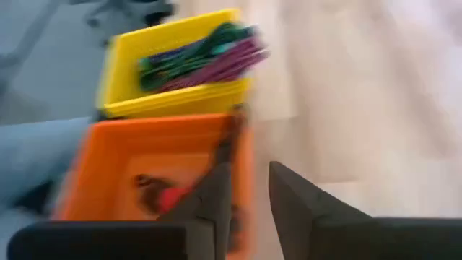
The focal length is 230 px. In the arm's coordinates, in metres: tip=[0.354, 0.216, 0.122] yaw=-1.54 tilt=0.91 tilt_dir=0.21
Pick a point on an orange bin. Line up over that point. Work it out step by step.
Orange bin: pixel (130, 156)
Spot straight below the gripper: (269, 220)
Offset right in the image ≈ -0.145 m
Offset up in the image ≈ 0.066 m
Image right, in the arm's axes = (cos(yaw), sin(yaw)) = (cos(-1.54), sin(-1.54)) = (0.031, -1.000)
Image up, in the arm's axes = (-sin(yaw), cos(yaw)) = (1.000, 0.031)
Move = offset right × image right + offset up × image up = -0.145 × (0.031, -1.000) + 0.066 × (1.000, 0.031) = (0.062, 0.147) m
Goal = tip + move = (0.354, 0.216) + (0.062, 0.147) = (0.416, 0.363) m
Distance to move = √(0.062² + 0.147²) = 0.160 m
Already lined up (within 0.02 m)? 0.160 ≥ 0.02, so no
